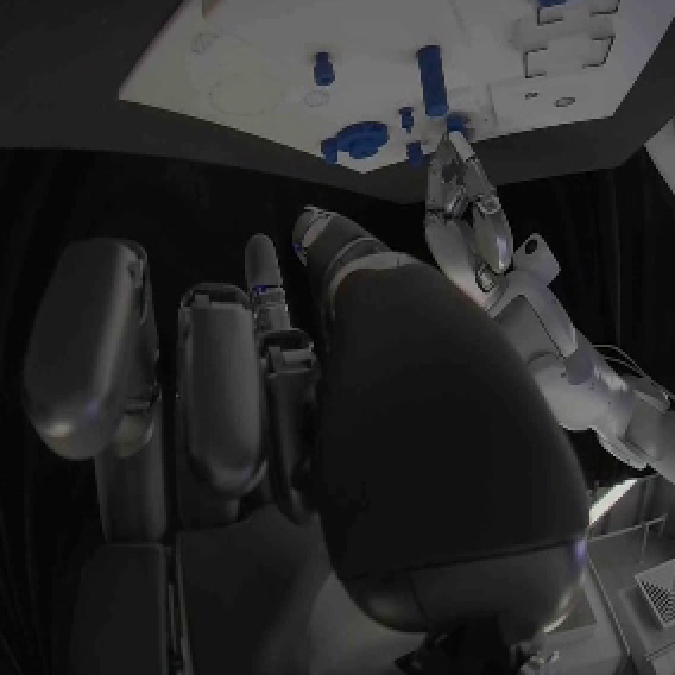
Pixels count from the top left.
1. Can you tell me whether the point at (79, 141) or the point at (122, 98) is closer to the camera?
The point at (122, 98)
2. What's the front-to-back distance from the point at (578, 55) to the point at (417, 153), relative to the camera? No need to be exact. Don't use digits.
Nine inches
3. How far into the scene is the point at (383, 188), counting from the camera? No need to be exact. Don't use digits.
Twenty-five inches
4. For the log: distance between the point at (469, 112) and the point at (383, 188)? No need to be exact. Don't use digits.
Fourteen inches
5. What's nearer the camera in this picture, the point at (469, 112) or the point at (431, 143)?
The point at (469, 112)
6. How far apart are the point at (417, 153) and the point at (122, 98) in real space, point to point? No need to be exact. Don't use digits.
Thirteen inches
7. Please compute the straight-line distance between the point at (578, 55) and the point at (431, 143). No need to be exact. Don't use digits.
Ten inches
